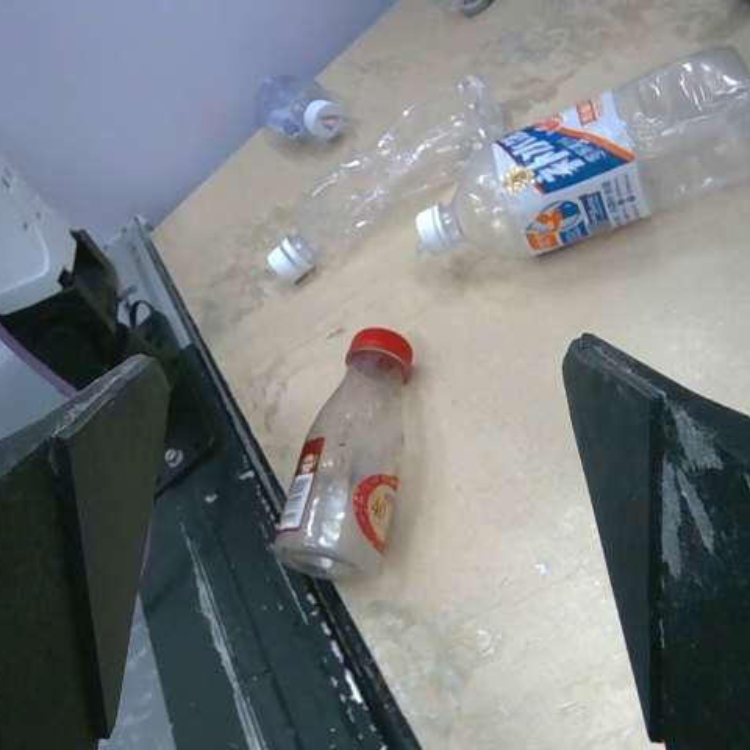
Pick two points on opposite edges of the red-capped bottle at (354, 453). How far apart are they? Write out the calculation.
Actual span ≈ 6.1 cm
Endpoints: (305, 440), (402, 467)
Span in the image = √((402 - 305)² + (467 - 440)²) = 101 px
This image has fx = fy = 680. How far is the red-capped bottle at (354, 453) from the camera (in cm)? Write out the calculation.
Distance from the camera = focal length × actual span / span in the image = 680 × 6.1 / 101 = 41.1 cm
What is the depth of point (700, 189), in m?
0.402
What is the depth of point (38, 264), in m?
0.442
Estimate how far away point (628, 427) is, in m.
0.105
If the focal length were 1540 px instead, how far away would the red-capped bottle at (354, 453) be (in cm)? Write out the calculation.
Distance from the camera = focal length × actual span / span in the image = 1540 × 6.1 / 101 = 93.0 cm
